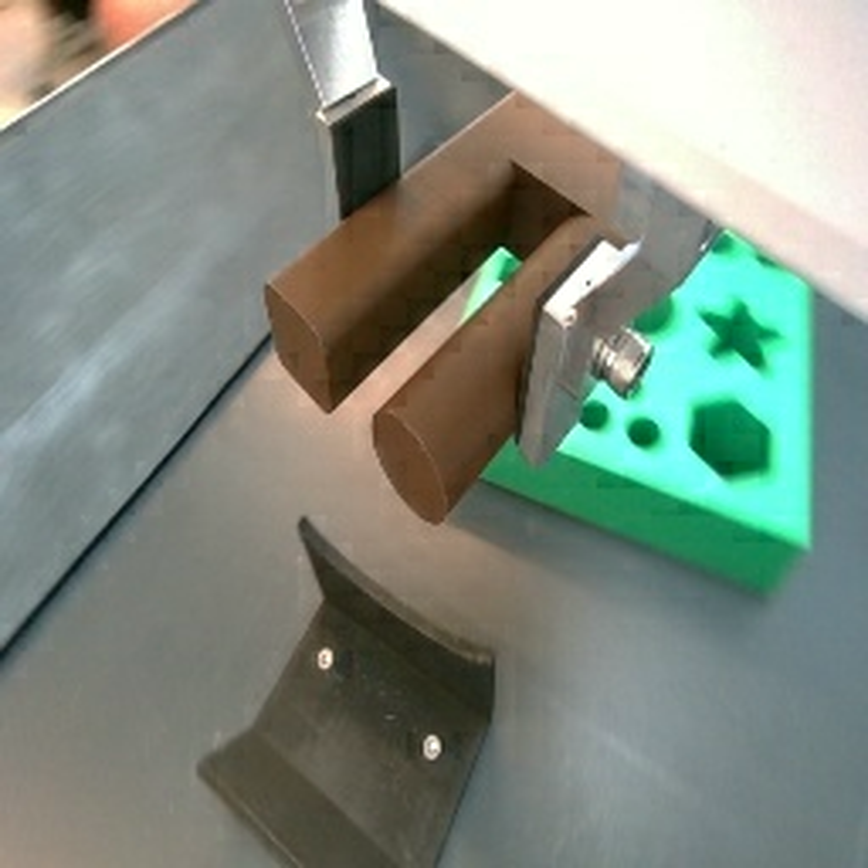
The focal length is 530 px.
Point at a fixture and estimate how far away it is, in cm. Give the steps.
Location: (354, 723)
Edges: (279, 685), (474, 765)
Size in the image = √((474 - 279)² + (765 - 685)²) = 211 px
True size ≈ 12.0 cm
Distance from the camera = focal length · true size / size in the image = 530 · 12.0 / 211 = 30.1 cm
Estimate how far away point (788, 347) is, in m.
0.360
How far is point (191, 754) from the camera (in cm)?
30.9
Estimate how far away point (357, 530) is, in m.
0.375
